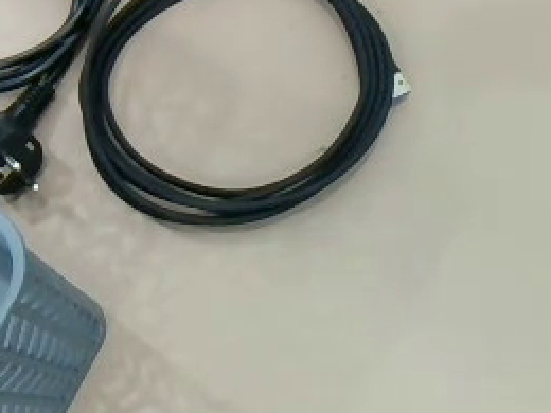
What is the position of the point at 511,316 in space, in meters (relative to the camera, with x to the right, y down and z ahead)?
(0.118, 0.054, 0.365)

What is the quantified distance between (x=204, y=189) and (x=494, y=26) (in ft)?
0.610

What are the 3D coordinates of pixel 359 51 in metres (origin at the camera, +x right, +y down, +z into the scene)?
(0.044, -0.084, 0.404)

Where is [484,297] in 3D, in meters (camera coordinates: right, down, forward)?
(0.104, 0.045, 0.370)

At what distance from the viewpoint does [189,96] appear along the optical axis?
1.368ft

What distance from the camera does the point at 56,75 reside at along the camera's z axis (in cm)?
42.2

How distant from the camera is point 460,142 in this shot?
0.395m

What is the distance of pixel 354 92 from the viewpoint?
408mm

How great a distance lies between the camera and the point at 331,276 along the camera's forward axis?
1.248 ft

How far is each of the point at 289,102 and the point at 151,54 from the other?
0.280ft

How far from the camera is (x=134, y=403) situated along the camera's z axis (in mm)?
371

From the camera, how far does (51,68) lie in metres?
0.421

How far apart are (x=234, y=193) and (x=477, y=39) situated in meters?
0.161

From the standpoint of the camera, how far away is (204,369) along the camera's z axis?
0.373m

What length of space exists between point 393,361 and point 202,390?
96 millimetres

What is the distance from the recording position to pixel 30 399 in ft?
1.055
